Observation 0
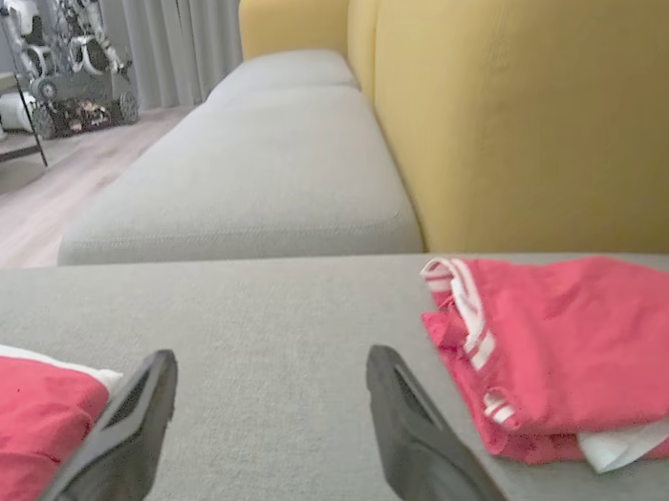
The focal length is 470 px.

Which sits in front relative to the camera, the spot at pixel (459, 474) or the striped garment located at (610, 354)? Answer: the spot at pixel (459, 474)
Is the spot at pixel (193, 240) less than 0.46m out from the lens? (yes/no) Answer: no
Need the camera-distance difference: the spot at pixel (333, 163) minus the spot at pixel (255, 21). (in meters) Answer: approximately -1.954m
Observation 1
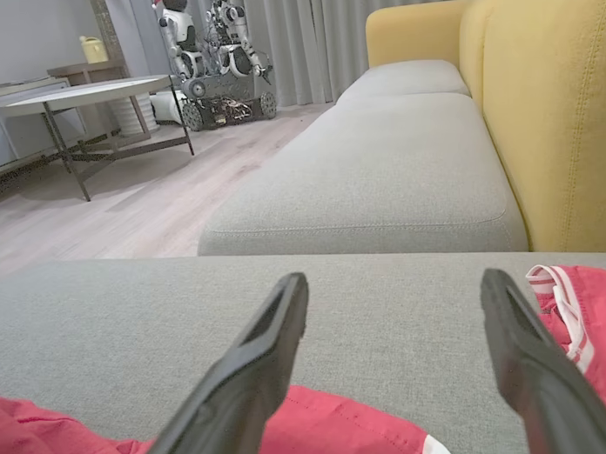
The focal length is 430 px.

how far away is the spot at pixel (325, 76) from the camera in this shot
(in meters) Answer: approximately 3.787m
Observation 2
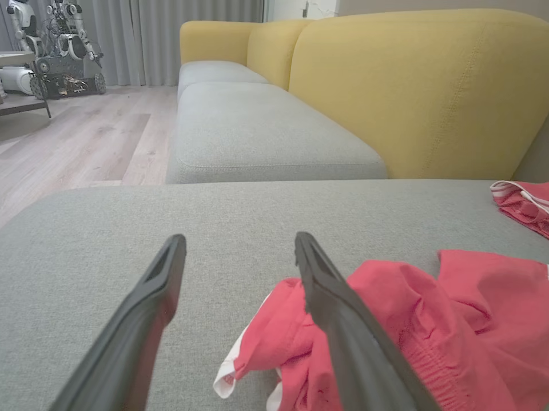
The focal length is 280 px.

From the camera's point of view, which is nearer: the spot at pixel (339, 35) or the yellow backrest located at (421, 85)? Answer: the yellow backrest located at (421, 85)
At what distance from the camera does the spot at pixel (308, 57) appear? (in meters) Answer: approximately 1.340m
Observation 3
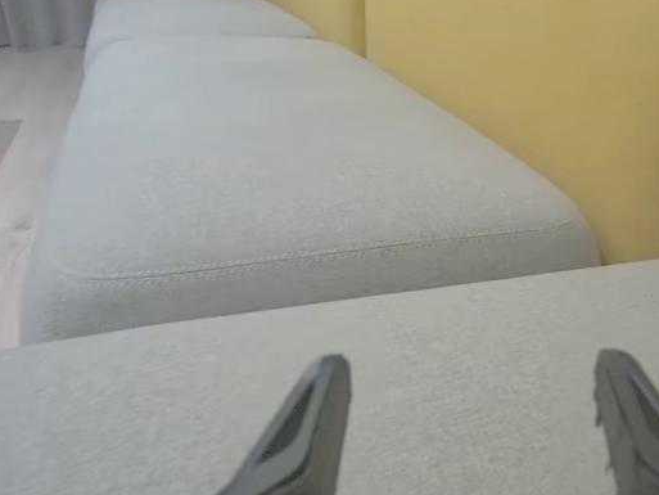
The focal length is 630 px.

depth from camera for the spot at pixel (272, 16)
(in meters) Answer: approximately 1.932m
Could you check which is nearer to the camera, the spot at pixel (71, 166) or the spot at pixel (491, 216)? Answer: the spot at pixel (491, 216)
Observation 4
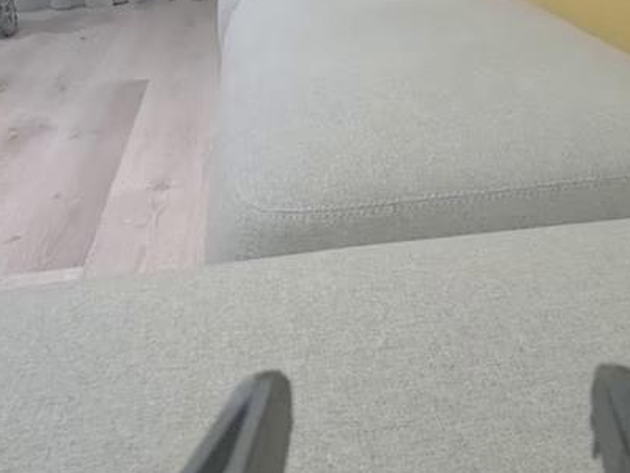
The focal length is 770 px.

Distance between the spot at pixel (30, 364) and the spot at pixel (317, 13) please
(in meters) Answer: approximately 0.934m
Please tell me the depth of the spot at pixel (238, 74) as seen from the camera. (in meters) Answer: approximately 1.068m
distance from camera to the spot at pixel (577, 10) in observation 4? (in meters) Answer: approximately 1.294m
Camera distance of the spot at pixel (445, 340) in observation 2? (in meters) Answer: approximately 0.177m
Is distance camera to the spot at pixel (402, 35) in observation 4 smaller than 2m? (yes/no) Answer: yes
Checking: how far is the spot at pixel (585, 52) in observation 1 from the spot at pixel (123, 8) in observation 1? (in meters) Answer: approximately 4.003m
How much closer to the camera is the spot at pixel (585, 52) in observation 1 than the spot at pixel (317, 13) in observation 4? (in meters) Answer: 0.783m
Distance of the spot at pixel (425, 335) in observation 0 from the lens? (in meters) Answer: approximately 0.356m
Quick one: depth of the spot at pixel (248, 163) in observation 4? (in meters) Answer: approximately 0.763m
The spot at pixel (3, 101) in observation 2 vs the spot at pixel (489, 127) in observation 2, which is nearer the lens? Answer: the spot at pixel (489, 127) in observation 2
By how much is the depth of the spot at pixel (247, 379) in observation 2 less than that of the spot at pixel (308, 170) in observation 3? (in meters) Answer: 0.476m
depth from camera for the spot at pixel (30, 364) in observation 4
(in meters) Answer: approximately 0.423m
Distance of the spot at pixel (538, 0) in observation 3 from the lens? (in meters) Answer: approximately 0.812m
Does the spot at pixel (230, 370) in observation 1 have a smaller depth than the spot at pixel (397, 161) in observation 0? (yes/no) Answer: yes
